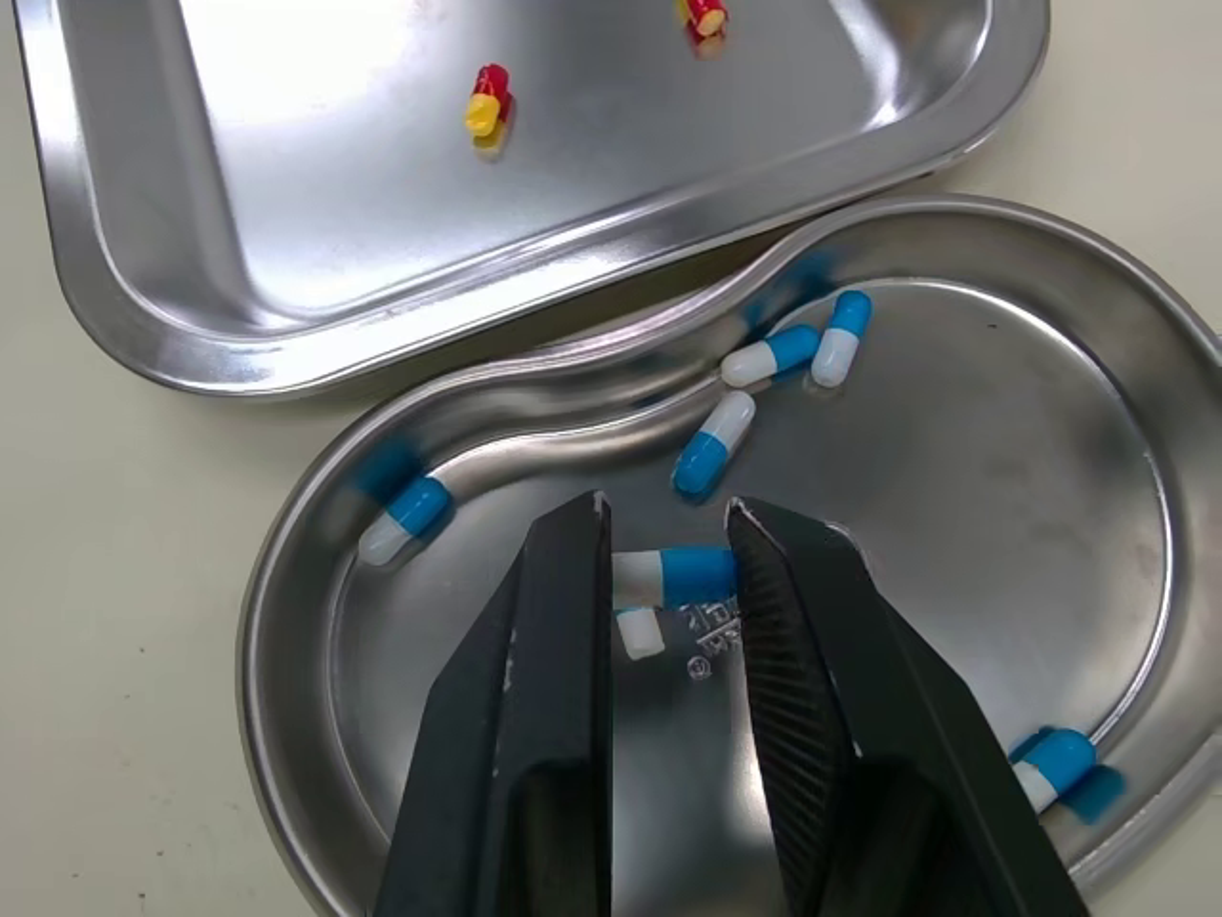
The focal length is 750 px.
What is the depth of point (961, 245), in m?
0.146
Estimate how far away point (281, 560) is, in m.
0.124
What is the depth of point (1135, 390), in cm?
14.2
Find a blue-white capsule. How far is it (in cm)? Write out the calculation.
Position in the image: (850, 316)
Opposite edges: (823, 384), (860, 292)
Apparent size = sqrt((860 - 823)^2 + (384 - 292)^2) = 99 px
True size: about 2.1 cm
Depth = focal length * true size / apparent size = 750 * 2.1 / 99 = 15.9 cm
